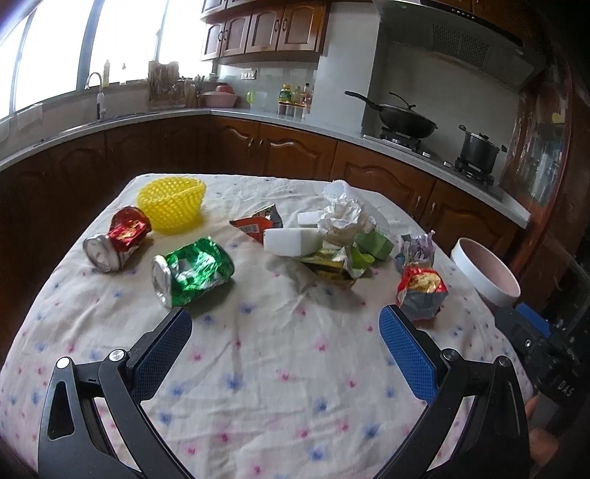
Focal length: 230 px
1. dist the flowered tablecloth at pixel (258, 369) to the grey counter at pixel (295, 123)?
108.9 cm.
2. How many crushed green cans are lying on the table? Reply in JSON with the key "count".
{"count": 1}
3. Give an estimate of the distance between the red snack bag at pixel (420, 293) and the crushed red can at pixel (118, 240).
35.2 cm.
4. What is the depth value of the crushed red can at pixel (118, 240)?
21.6 cm.
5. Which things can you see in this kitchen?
There are crushed cans, crumpled wrappers, a yellow sponge-like object, a white tub, a wok, a pot, wooden cabinets and a table with a patterned cloth.
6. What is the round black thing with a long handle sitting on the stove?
a wok with a lid
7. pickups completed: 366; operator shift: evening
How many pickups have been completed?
366 pickups have been completed.
